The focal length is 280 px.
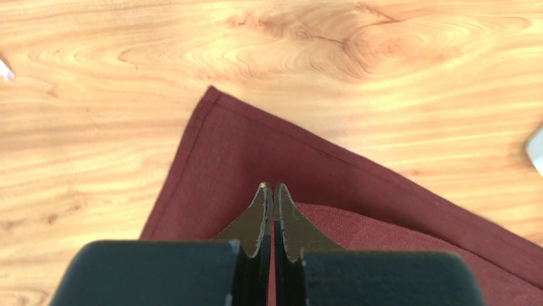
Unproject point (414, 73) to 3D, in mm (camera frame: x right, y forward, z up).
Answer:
(109, 215, 64)

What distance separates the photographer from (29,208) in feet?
0.71

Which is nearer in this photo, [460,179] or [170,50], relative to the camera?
[170,50]

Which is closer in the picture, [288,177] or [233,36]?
[233,36]

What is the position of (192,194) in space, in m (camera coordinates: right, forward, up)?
(-0.066, 0.219, -0.030)

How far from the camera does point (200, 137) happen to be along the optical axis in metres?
0.21

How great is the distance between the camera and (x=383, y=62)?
212mm

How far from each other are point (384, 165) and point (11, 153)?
11.47 inches

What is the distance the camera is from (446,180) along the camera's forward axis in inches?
9.16

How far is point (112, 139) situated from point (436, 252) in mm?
230

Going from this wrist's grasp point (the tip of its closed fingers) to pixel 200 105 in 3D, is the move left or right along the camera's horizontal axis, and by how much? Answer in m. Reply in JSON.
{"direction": "left", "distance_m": 0.056}

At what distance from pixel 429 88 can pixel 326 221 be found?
0.443ft

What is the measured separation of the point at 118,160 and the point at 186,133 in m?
0.06

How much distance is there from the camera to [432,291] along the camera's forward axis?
0.098ft

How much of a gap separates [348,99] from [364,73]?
2.3 cm

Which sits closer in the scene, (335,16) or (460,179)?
(335,16)

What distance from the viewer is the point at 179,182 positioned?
0.22m

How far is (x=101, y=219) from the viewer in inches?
8.69

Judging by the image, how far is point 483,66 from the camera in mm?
217

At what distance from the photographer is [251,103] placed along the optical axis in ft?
0.69

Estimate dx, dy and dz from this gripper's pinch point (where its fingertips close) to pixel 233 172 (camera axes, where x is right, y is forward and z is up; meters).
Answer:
(-0.032, 0.070, 0.005)

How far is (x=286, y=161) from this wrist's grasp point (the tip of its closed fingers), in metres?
0.07

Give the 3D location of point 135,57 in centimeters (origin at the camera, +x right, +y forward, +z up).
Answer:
(-10.3, 20.1, 7.2)

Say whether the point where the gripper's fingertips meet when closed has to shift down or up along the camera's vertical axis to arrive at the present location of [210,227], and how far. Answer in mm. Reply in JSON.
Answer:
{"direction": "down", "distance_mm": 40}

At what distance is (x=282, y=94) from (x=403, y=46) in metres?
0.10
